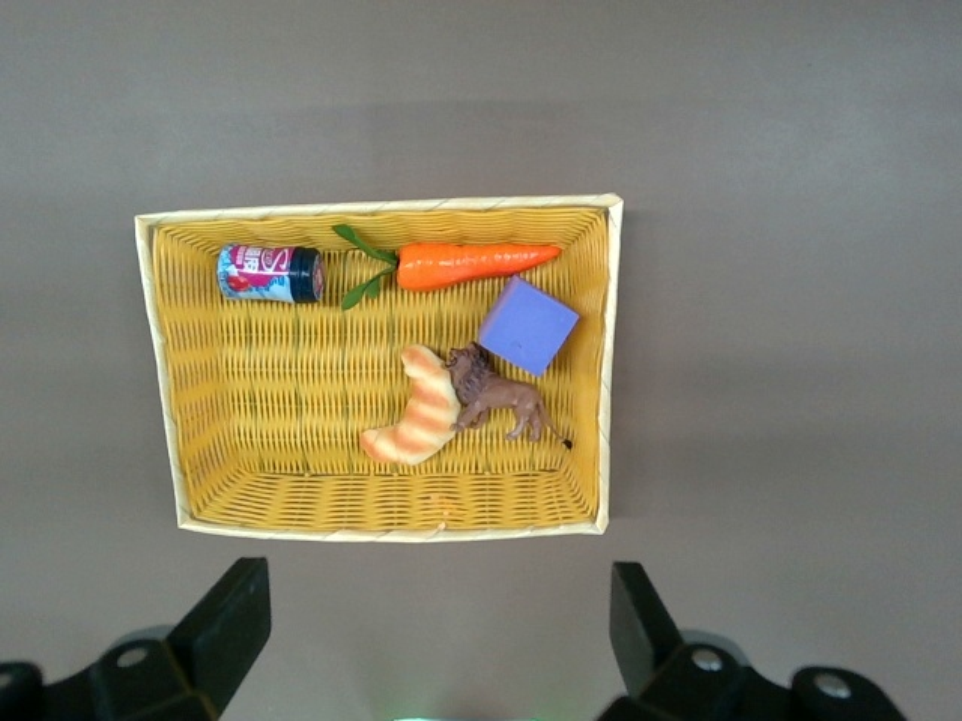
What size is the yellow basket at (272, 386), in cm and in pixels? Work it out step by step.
True size ~ 38.1 cm
Opposite edges: (159, 378), (610, 365)
Apparent size = sqrt((610 - 159)**2 + (378 - 365)**2) = 451 px
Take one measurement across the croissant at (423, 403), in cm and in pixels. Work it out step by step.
True size ~ 10.2 cm
Opposite edges: (393, 462), (443, 364)
Apparent size = sqrt((443 - 393)**2 + (462 - 364)**2) = 110 px
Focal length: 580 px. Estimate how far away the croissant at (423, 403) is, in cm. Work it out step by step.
Distance = focal length * true size / apparent size = 580 * 10.2 / 110 = 53.8 cm
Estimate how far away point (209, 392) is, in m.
0.540
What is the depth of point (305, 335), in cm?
54.1
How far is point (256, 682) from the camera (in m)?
0.629
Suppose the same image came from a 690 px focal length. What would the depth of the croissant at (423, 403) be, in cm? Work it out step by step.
Distance = focal length * true size / apparent size = 690 * 10.2 / 110 = 64.0 cm
